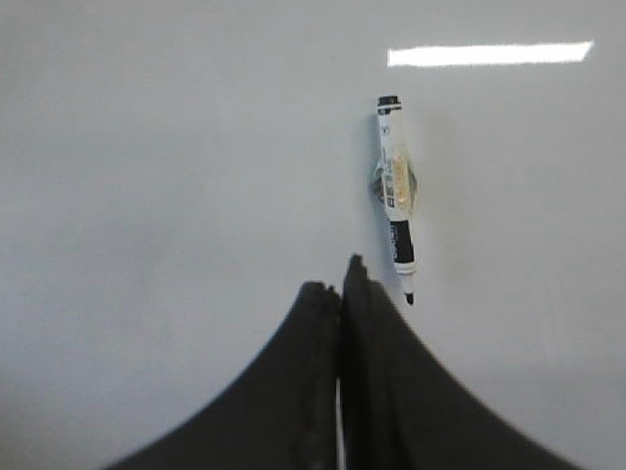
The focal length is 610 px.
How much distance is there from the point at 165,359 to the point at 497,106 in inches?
11.02

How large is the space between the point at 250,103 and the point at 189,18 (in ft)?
0.212

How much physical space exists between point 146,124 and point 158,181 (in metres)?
0.038

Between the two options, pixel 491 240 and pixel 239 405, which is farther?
pixel 491 240

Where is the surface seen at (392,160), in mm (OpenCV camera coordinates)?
(50, -46, 377)

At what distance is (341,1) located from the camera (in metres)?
0.377

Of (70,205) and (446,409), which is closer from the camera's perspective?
(446,409)

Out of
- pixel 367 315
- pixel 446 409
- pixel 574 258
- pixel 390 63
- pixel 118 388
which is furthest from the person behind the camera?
pixel 118 388

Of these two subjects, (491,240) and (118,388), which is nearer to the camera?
(491,240)

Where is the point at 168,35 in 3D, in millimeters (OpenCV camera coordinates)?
(-92, -126, 386)

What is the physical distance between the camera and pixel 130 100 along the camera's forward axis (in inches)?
15.56

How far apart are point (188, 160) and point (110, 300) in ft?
0.357

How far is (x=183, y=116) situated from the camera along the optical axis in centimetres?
39.7

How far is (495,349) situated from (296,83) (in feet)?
0.740

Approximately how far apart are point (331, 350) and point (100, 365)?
1.222ft

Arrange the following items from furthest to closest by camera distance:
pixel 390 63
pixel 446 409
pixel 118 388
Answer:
pixel 118 388, pixel 390 63, pixel 446 409

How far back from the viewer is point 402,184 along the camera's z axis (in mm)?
379

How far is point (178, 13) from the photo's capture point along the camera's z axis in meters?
0.382

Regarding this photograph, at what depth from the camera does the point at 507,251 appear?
1.341 ft

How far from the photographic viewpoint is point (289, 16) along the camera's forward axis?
0.380 m

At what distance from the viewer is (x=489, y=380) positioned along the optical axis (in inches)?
16.96

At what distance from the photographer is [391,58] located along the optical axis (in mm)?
383

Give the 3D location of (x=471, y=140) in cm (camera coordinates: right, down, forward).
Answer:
(10.4, -6.1, 39.3)
